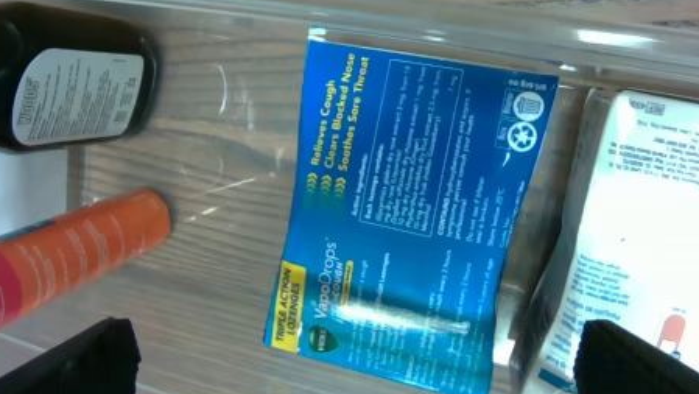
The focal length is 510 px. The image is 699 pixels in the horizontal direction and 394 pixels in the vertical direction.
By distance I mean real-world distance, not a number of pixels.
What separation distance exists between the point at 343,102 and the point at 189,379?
6.53 inches

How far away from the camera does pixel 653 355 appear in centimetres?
7.7

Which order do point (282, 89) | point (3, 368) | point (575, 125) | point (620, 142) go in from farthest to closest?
point (3, 368) > point (282, 89) > point (575, 125) > point (620, 142)

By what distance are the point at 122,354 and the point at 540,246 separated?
152 millimetres

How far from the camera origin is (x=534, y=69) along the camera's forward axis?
181mm

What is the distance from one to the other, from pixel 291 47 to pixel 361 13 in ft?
0.104

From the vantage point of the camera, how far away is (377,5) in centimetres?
19.0

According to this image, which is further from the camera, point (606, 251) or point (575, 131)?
point (575, 131)

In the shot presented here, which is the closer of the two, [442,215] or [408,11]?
[442,215]

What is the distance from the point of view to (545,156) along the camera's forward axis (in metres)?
0.186

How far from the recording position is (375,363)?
0.180m

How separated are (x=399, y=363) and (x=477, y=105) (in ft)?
0.300

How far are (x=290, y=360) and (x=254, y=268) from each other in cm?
4.5

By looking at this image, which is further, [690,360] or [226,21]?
[226,21]

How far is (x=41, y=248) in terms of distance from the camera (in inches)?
6.66

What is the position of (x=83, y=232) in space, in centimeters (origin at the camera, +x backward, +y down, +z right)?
(-18.5, 1.3, -9.7)

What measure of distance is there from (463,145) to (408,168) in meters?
0.019

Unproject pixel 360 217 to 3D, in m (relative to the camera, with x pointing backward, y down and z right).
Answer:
(-0.168, 0.006, 0.004)

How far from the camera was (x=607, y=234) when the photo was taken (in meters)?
0.139

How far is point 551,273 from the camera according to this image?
167 millimetres

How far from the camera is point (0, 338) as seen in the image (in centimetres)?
27.9

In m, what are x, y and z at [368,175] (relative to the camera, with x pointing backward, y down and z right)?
(-0.165, -0.007, 0.006)

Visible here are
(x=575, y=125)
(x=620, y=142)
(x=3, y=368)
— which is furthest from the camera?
(x=3, y=368)
